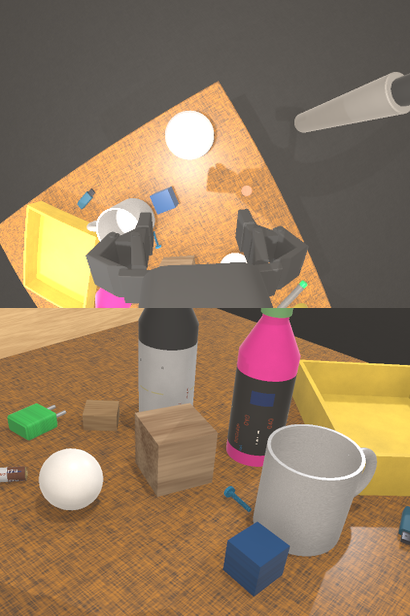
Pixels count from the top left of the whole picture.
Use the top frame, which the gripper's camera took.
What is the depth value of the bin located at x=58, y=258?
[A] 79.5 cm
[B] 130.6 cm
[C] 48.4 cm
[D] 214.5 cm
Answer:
C
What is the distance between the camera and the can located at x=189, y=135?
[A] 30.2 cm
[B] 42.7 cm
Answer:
B
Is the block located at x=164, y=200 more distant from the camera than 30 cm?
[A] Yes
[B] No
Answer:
A
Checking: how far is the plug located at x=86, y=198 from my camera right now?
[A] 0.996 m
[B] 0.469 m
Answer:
B
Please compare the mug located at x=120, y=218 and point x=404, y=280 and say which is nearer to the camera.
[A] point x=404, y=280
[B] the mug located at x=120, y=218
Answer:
B
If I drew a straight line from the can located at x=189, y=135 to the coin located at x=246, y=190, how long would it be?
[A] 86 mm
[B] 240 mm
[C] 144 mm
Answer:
C
